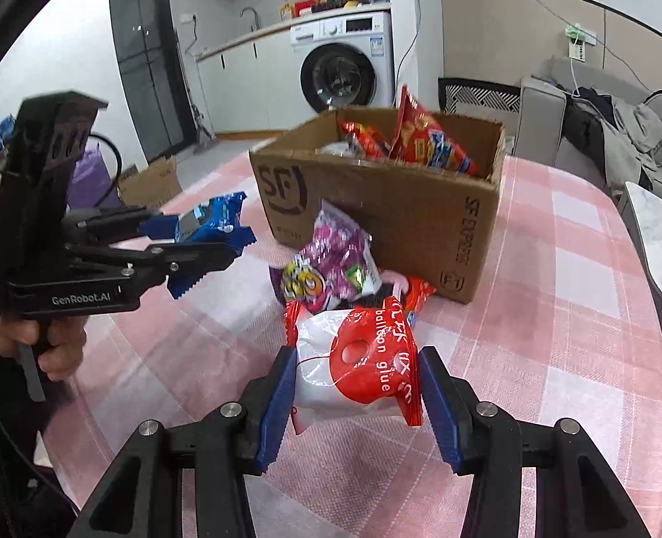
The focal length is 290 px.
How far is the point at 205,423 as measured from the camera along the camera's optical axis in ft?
0.230

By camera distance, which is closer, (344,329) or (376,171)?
(344,329)

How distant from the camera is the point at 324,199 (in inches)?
10.02

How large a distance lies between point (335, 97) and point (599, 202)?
76.11 inches

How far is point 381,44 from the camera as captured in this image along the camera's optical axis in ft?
4.593

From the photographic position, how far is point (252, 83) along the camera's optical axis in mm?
2167

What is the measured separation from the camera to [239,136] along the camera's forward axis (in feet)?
8.825

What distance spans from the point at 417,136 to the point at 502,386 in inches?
8.24

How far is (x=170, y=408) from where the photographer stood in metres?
0.204

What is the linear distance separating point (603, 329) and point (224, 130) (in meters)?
3.310

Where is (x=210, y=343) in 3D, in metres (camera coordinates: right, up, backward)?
(-0.114, -0.067, -0.250)

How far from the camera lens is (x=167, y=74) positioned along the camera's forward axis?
2173 mm

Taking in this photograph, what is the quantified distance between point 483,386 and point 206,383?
22.3cm

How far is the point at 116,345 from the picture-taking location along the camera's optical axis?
26.4 cm

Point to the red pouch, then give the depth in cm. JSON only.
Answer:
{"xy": [358, 373], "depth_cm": 10.9}

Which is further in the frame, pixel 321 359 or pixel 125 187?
pixel 125 187

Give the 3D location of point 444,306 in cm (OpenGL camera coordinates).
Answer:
(10.0, -3.3, -24.4)

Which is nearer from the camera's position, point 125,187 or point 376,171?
point 376,171
